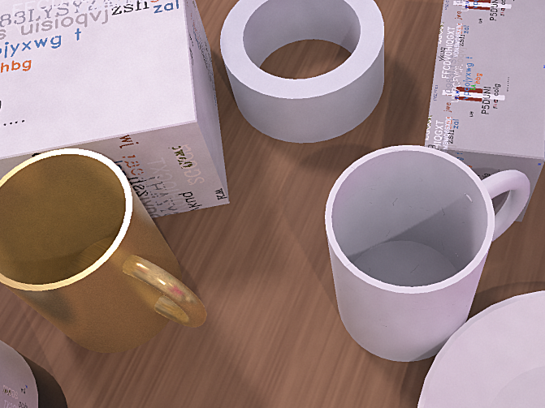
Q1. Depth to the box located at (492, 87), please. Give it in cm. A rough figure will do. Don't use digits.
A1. thirty-eight centimetres

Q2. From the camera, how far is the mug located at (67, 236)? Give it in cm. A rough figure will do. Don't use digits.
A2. forty-two centimetres

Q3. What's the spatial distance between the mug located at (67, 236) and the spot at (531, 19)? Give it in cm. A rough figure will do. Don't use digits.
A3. thirty centimetres

